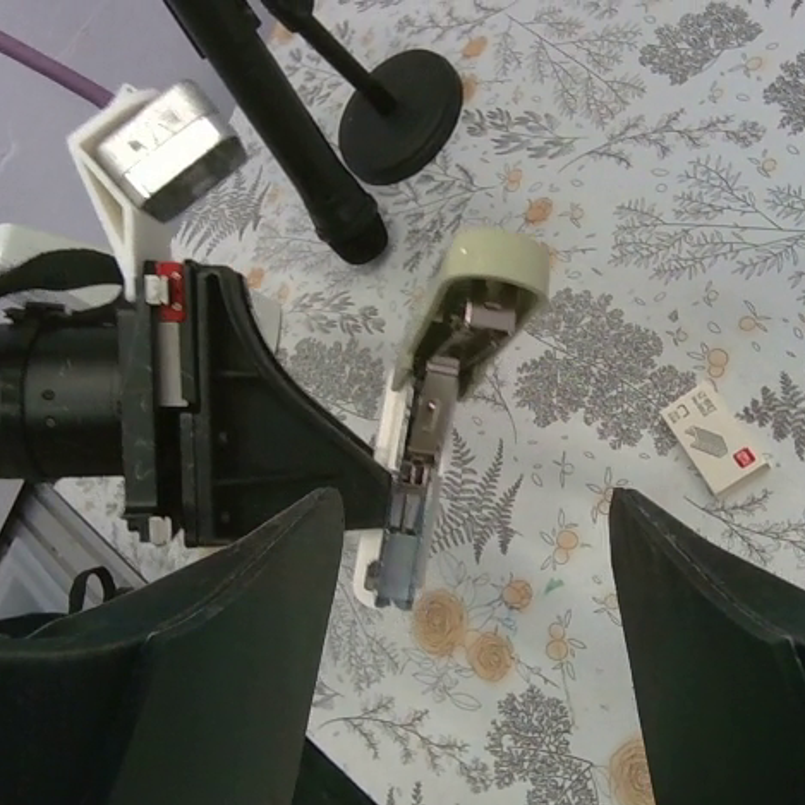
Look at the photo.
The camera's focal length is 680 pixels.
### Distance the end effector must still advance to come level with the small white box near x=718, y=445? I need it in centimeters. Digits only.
13.0

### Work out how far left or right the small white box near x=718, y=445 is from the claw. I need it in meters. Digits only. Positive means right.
0.122

